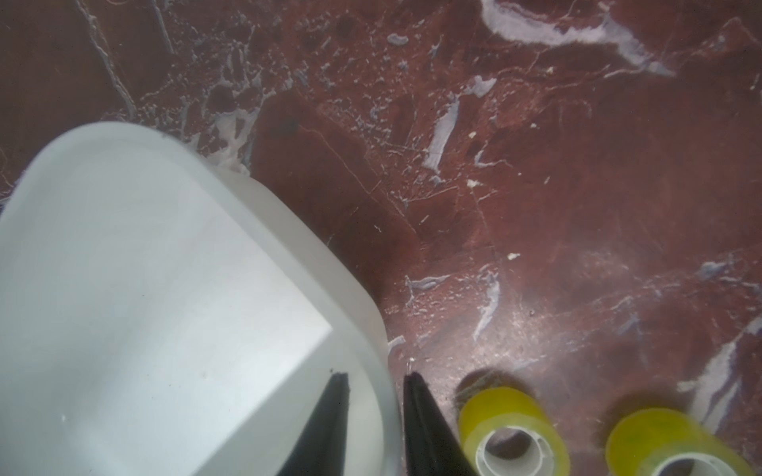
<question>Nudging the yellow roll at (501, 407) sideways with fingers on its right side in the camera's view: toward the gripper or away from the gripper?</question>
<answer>toward the gripper</answer>
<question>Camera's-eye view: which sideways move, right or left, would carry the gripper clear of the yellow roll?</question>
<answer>left</answer>
